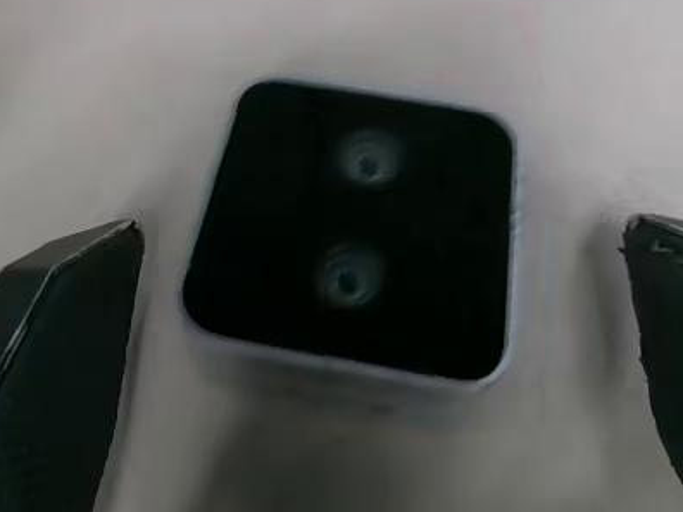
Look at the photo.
[request] Guess how far the spot at (409,400) is from the lens.
a) 9.8 cm b) 14.7 cm c) 6.5 cm
[reply] a) 9.8 cm
[request] Estimate the real-world distance between the spot at (409,400) and the spot at (313,109).
a) 9.4 cm b) 4.6 cm
[reply] b) 4.6 cm
[request] What's the depth of the spot at (268,461) in this frame?
a) 9.5 cm b) 6.0 cm
[reply] a) 9.5 cm
[request] The spot at (345,405) to the spot at (268,461), how far?
[reply] 1.3 cm
